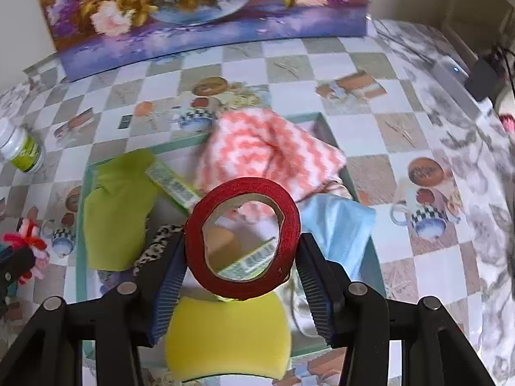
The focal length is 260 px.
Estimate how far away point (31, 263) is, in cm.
15.2
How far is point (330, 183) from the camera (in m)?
0.237
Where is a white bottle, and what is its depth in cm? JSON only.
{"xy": [16, 146], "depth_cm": 29.4}
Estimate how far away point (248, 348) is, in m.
0.159
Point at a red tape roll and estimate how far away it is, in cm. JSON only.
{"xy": [263, 190], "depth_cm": 12.1}
